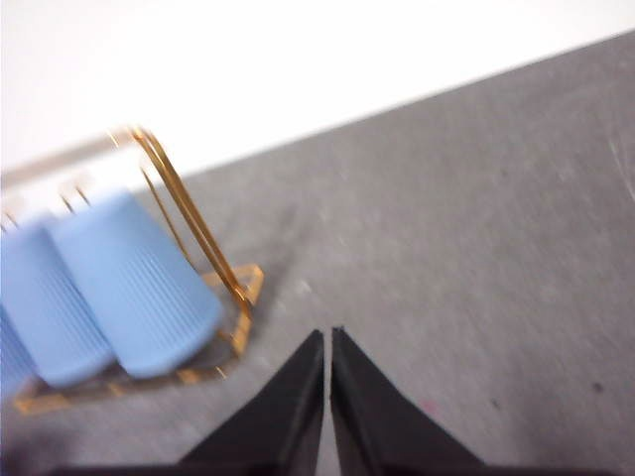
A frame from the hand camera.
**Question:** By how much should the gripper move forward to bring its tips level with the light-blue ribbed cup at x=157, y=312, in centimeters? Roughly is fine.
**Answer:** 16 cm

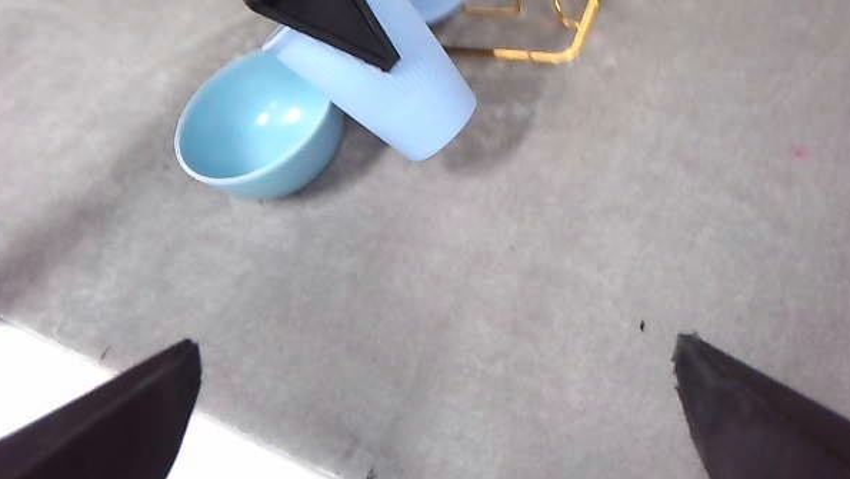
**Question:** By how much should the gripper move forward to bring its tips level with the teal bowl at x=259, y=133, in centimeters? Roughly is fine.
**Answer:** 37 cm

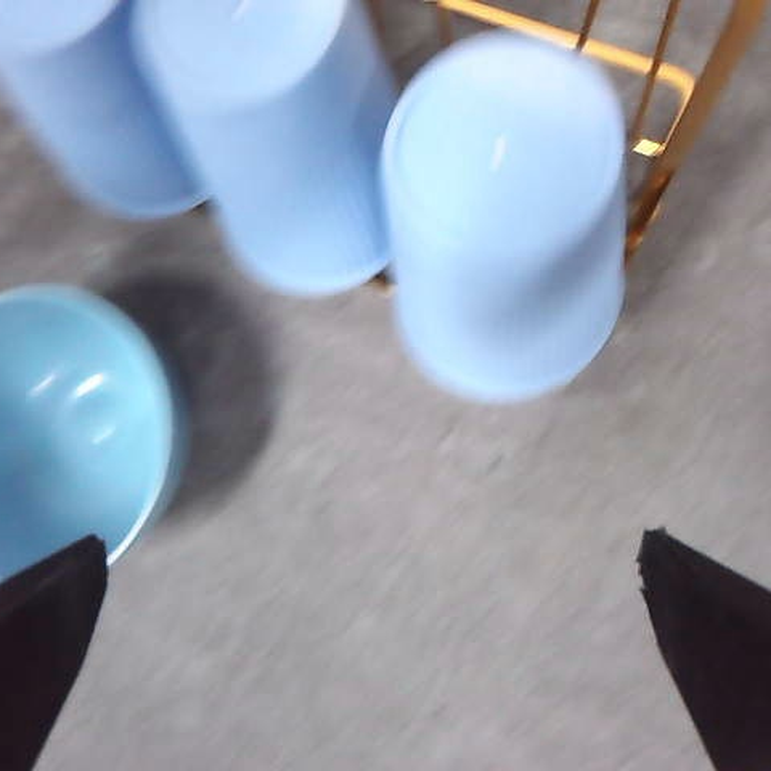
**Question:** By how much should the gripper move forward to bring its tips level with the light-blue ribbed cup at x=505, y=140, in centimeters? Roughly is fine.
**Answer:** 7 cm

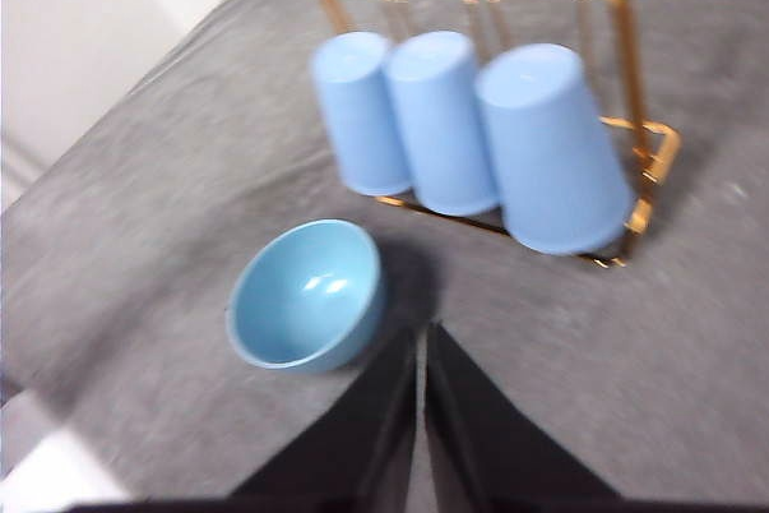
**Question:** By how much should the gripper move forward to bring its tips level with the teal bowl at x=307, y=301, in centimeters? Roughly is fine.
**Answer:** 29 cm

